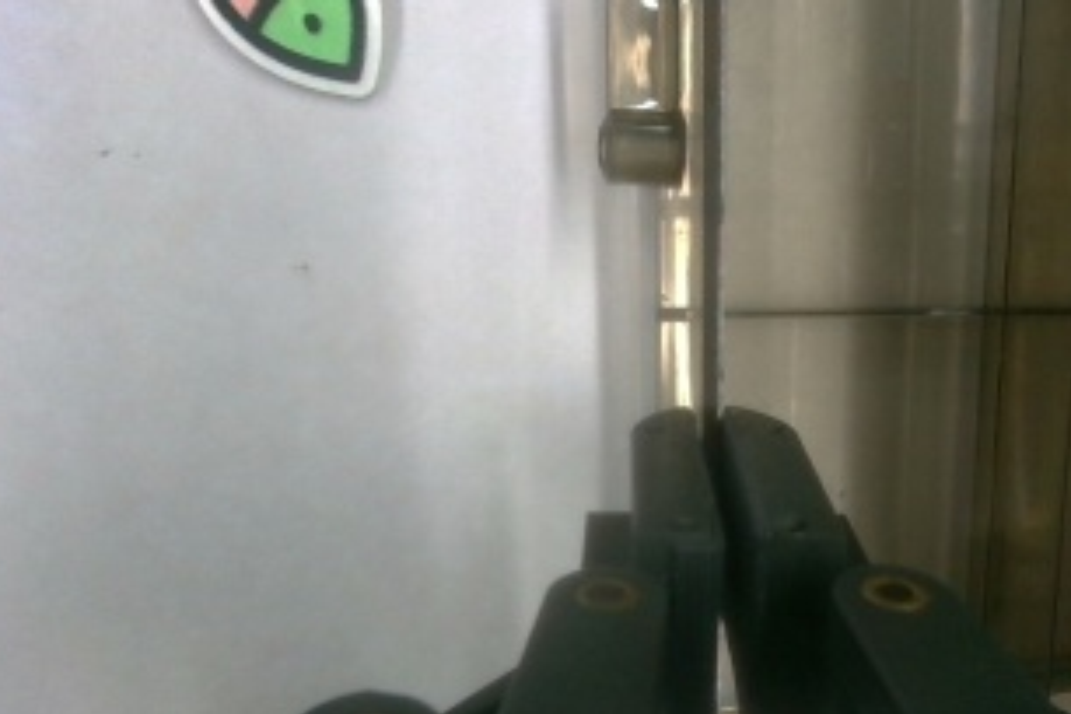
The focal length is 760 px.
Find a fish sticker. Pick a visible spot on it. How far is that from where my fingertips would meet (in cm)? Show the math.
Where the fingertips would meet: pixel (695, 464), depth ≈ 11.2 cm
Fish sticker: pixel (309, 40), depth ≈ 11.0 cm
Forward = object depth − fingertip depth = 11.0 − 11.2 = -0.2 cm
Right of the fingertips ≈ -5.6 cm
Down from the fingertips ≈ -6.2 cm
Distance = √(forward² + right² + down²) = √((-0.2)² + (-5.6)² + (-6.2)²) = 8.4 cm
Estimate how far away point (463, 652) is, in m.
0.132
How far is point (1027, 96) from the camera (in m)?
0.137
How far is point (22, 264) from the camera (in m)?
0.109
